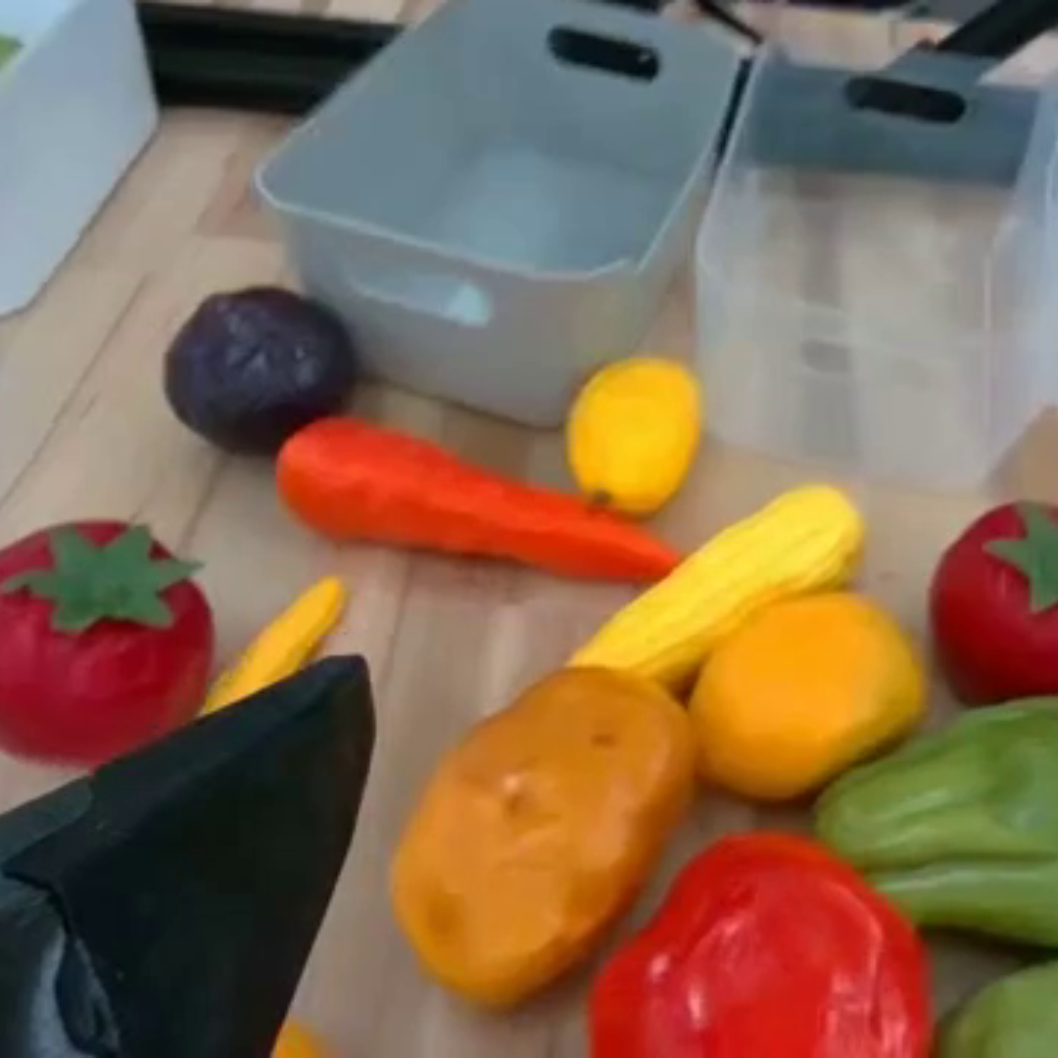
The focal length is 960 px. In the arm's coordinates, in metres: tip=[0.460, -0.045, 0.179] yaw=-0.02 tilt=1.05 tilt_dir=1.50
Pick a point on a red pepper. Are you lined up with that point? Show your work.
Red pepper: at (777, 968)
Where the gripper would land, going straight down: (636, 1007)
Error right in the picture ≈ 0.031 m
Error up in the picture ≈ 0.006 m
Picture right, in the arm's axes = (cos(yaw), sin(yaw)) = (cos(-0.02), sin(-0.02)) = (1.000, -0.020)
Picture up, in the arm's axes = (-sin(yaw), cos(yaw)) = (0.020, 1.000)
Move = error right × picture right + error up × picture up = 0.031 × (1.000, -0.020) + 0.006 × (0.020, 1.000) = (0.031, 0.005) m
New position = tip + move = (0.460, -0.045) + (0.031, 0.005) = (0.491, -0.040) m
Distance to move = √(0.031² + 0.005²) = 0.031 m
Lined up (within 0.02 m)? 0.031 ≥ 0.02, so no
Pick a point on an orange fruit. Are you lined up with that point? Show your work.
Orange fruit: at (815, 689)
Where the gripper would land, going straight down: (636, 1007)
Error right in the picture ≈ 0.051 m
Error up in the picture ≈ 0.084 m
Picture right, in the arm's axes = (cos(yaw), sin(yaw)) = (cos(-0.02), sin(-0.02)) = (1.000, -0.020)
Picture up, in the arm's axes = (-sin(yaw), cos(yaw)) = (0.020, 1.000)
Move = error right × picture right + error up × picture up = 0.051 × (1.000, -0.020) + 0.084 × (0.020, 1.000) = (0.053, 0.083) m
New position = tip + move = (0.460, -0.045) + (0.053, 0.083) = (0.513, 0.038) m
Distance to move = √(0.053² + 0.083²) = 0.098 m
Lined up (within 0.02 m)? 0.098 ≥ 0.02, so no
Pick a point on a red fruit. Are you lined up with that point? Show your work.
Red fruit: at (77, 633)
Where the gripper would land, going straight down: (636, 1007)
Error right in the picture ≈ -0.145 m
Error up in the picture ≈ 0.083 m
Picture right, in the arm's axes = (cos(yaw), sin(yaw)) = (cos(-0.02), sin(-0.02)) = (1.000, -0.020)
Picture up, in the arm's axes = (-sin(yaw), cos(yaw)) = (0.020, 1.000)
Move = error right × picture right + error up × picture up = -0.145 × (1.000, -0.020) + 0.083 × (0.020, 1.000) = (-0.143, 0.086) m
New position = tip + move = (0.460, -0.045) + (-0.143, 0.086) = (0.317, 0.041) m
Distance to move = √((-0.143)² + 0.086²) = 0.167 m
Lined up (within 0.02 m)? 0.167 ≥ 0.02, so no
